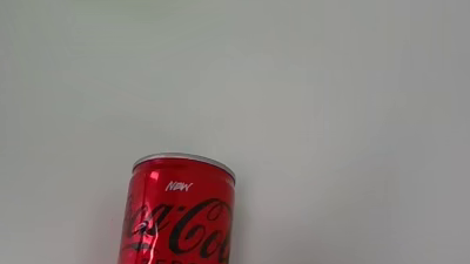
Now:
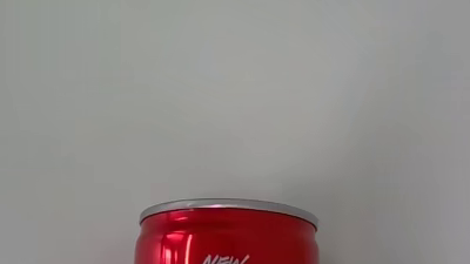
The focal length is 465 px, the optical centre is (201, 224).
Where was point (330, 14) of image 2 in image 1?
[261, 63]
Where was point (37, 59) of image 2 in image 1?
[72, 74]
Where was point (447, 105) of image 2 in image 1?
[331, 125]
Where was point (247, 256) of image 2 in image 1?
[192, 183]
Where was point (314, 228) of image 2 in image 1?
[232, 179]
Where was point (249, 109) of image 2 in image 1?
[204, 117]
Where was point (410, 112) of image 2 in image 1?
[307, 128]
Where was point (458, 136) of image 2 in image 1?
[337, 145]
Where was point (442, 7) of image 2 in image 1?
[334, 65]
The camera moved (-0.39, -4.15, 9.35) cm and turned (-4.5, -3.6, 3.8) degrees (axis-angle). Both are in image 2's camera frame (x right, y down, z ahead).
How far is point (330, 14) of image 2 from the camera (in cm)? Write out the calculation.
Match in image 1: (261, 63)
Lens distortion: small
Without the rotation = (261, 63) rotated by (4.5, 3.6, -3.8) degrees = (281, 14)
Shift in x = 281 − 330 = -49 px
Pixels from centre = 281 − 201 = 80 px
Depth = (focal length × move right − pixels from centre × move ahead) / shift = (465 × (-0.39) − 80 × 9.35) / (-49) = (-181.35 − 748) / (-49) = -929.35 / (-49) = 19.0 cm
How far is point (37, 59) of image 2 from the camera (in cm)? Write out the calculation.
Match in image 1: (72, 74)
Lens distortion: small
Without the rotation = (72, 74) rotated by (4.5, 3.6, -3.8) degrees = (89, 44)
Shift in x = 89 − 37 = 52 px
Pixels from centre = 89 − 201 = -112 px
Depth = (focal length × move right − pixels from centre × move ahead) / shift = (465 × (-0.39) − (-112) × 9.35) / 52 = (-181.35 − (-1047.2)) / 52 = 865.85 / 52 = 16.7 cm
